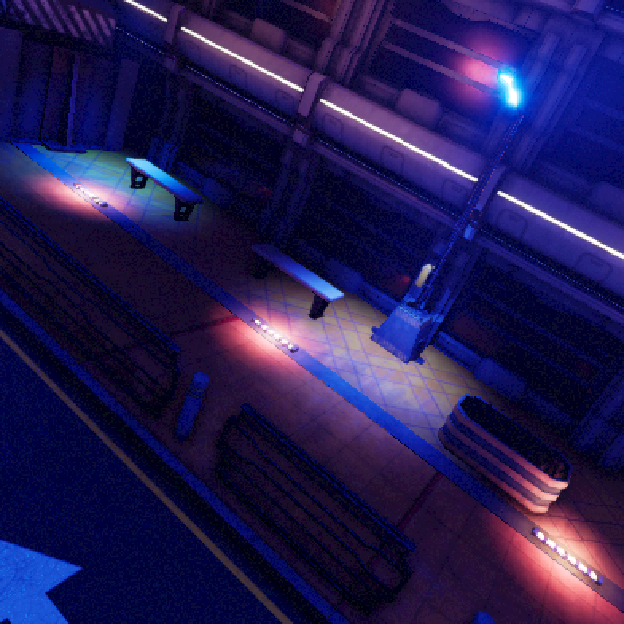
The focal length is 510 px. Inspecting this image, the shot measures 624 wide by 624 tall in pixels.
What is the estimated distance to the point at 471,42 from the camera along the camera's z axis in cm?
1132

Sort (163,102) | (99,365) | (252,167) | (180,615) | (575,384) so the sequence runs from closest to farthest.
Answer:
1. (180,615)
2. (99,365)
3. (575,384)
4. (252,167)
5. (163,102)

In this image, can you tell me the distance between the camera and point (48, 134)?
14.7 meters

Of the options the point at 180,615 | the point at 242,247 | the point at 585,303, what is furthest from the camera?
the point at 242,247

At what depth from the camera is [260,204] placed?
51.0ft

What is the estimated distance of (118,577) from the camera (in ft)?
18.4

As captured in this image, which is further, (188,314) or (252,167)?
(252,167)

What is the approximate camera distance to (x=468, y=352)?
12.5m

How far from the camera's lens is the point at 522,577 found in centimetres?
738

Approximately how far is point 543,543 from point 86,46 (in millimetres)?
16378

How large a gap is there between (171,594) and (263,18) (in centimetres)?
1417

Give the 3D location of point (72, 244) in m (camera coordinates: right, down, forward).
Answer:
(-4.85, -1.39, 10.73)

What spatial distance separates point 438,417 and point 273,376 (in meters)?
3.52

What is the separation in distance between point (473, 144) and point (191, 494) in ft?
31.1

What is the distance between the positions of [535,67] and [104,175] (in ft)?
37.0

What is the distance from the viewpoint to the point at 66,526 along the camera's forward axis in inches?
232

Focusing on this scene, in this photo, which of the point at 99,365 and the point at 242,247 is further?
the point at 242,247

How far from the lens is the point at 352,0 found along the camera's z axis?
40.2ft

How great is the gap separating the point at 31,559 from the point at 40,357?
11.0 feet

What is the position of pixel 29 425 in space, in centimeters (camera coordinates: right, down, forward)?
(-362, 147, 686)

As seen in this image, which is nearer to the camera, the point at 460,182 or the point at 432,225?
the point at 460,182

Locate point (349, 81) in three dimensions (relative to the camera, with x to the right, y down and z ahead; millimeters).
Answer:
(980, -5779, 12669)

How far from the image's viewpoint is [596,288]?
10129 mm
